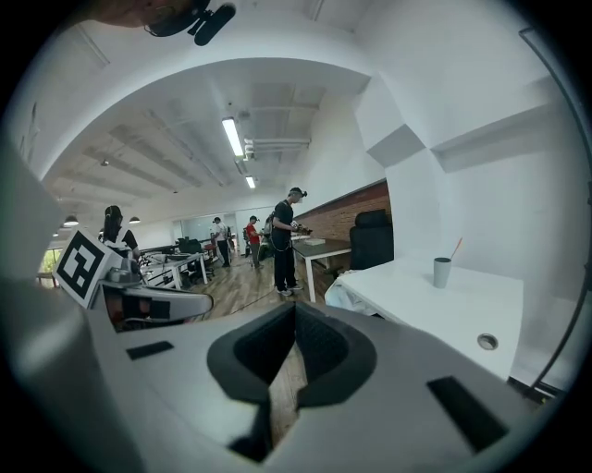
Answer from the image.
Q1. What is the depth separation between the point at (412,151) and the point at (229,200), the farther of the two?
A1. ~164.3 inches

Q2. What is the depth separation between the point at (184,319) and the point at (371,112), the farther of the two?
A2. ~25.5 inches

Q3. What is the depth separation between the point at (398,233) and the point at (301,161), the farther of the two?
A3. ~96.5 inches

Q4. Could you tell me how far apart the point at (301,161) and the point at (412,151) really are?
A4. ~122.1 inches

